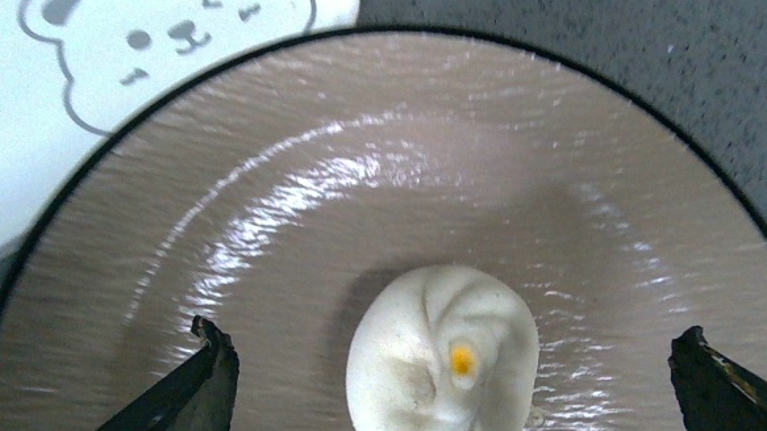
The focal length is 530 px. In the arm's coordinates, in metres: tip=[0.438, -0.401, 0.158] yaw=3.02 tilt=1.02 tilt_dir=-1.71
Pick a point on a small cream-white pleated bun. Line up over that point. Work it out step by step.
Small cream-white pleated bun: pixel (444, 381)
Where the gripper would land: (431, 386)
Error right in the image: about 0.003 m
Error up in the image: about 0.001 m
Image right, in the arm's axes = (cos(yaw), sin(yaw)) = (cos(3.02), sin(3.02)) = (-0.993, 0.121)
Image up, in the arm's axes = (-sin(yaw), cos(yaw)) = (-0.121, -0.993)
Move = error right * image right + error up * image up = 0.003 * (-0.993, 0.121) + 0.001 * (-0.121, -0.993) = (-0.003, -0.001) m
New position = tip + move = (0.438, -0.401) + (-0.003, -0.001) = (0.435, -0.402) m
Length of the move = sqrt((-0.003)^2 + (-0.001)^2) = 0.003 m
Lined up already (within 0.02 m)? 0.003 < 0.02, so yes
